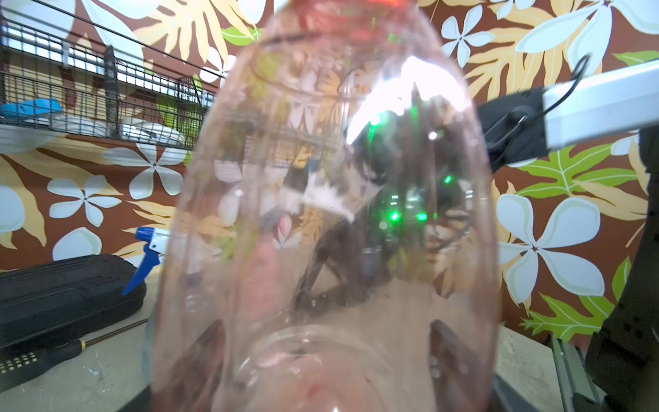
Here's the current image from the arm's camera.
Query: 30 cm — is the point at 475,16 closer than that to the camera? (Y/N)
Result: N
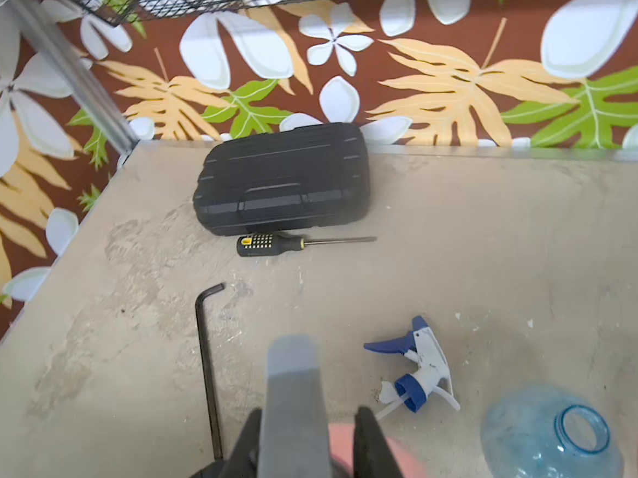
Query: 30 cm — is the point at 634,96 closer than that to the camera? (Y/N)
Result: N
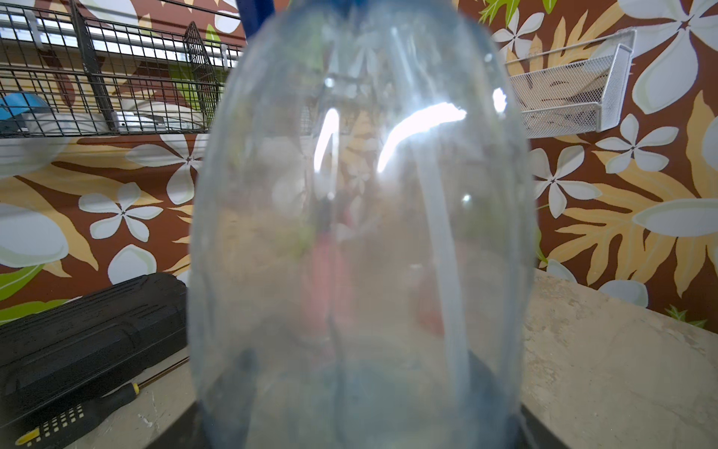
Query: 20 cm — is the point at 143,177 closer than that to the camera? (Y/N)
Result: N
